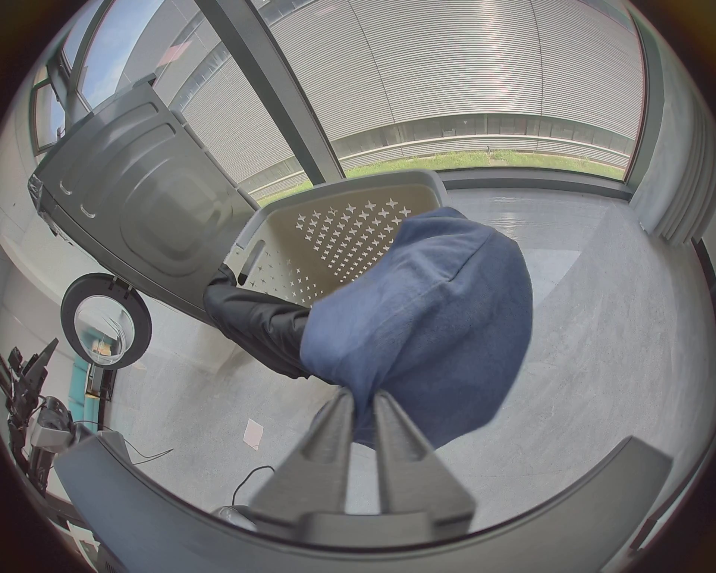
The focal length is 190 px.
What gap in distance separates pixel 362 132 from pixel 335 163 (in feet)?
0.58

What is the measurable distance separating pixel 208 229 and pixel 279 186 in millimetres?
670

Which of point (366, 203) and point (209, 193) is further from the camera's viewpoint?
point (209, 193)

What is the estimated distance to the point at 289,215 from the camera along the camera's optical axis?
399mm

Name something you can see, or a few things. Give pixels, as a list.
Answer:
- blue garment [440, 313]

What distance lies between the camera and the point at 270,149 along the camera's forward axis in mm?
743

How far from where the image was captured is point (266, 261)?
16.13 inches

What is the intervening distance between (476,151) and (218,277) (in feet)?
3.16

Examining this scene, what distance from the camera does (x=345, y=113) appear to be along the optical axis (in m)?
0.60

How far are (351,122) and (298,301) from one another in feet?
2.34

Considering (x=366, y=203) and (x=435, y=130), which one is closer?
(x=366, y=203)

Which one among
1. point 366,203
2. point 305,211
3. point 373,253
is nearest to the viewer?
point 366,203

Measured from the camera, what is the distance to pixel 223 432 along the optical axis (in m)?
0.52

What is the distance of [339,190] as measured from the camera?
0.33m

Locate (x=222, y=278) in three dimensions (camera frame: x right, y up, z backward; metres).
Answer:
(-0.244, 0.013, -0.304)

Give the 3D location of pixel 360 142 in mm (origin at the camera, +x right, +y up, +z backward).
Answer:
(10, 607, -703)

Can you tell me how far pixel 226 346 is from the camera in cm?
71.8

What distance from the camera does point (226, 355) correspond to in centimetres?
69.1
